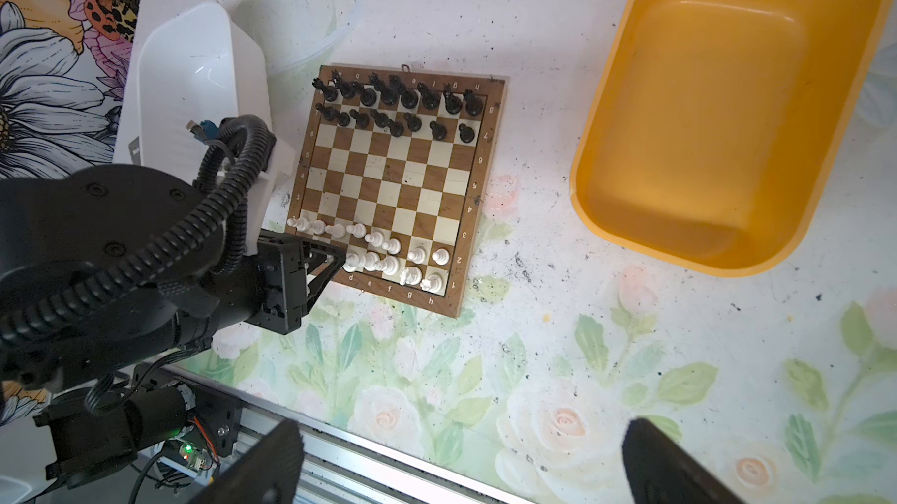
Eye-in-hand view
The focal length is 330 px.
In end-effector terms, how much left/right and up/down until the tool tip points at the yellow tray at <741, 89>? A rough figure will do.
25 cm to the right, 7 cm up
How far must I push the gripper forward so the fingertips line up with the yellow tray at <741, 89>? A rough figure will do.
approx. 26 cm
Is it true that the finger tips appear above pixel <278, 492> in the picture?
yes
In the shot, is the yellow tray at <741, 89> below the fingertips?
no
